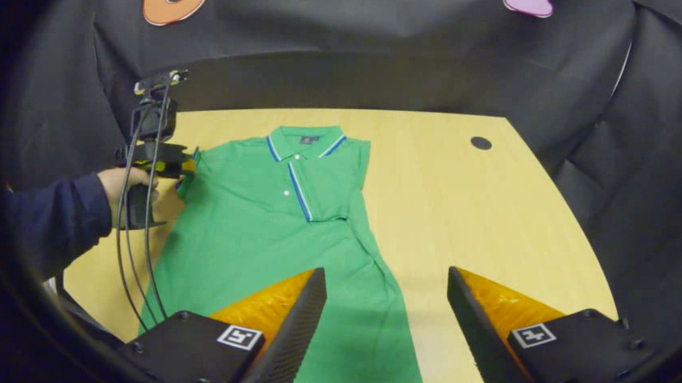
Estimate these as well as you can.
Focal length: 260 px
How far away from the viewer does the spot at (273,199) sit, in cm? Answer in a sentence. The distance from the camera to the spot at (273,199) comes out to 43.8 centimetres.
Camera distance of the spot at (408,220), in cm? Answer in a sentence. From where the picture was taken, the spot at (408,220) is about 39.7 centimetres away.
Kindly provide the distance between the spot at (384,319) and the spot at (241,8). Answer in cm. Answer in a sentence. The 3D distance between the spot at (384,319) and the spot at (241,8) comes to 75.1 centimetres.
Estimate the true distance between the spot at (444,87) and the spot at (560,76). Answer in cm. Answer in a sentence. Between the spot at (444,87) and the spot at (560,76), the distance is 36.8 centimetres.
which of the spot at (241,8) and the spot at (384,319) does the camera see from farther away
Answer in a sentence. Of the two, the spot at (241,8) and the spot at (384,319), the farther is the spot at (241,8).
Compute the depth of the spot at (444,87) in camera coordinates. Answer in cm. Answer in a sentence. In camera coordinates, the spot at (444,87) has a depth of 58.2 centimetres.
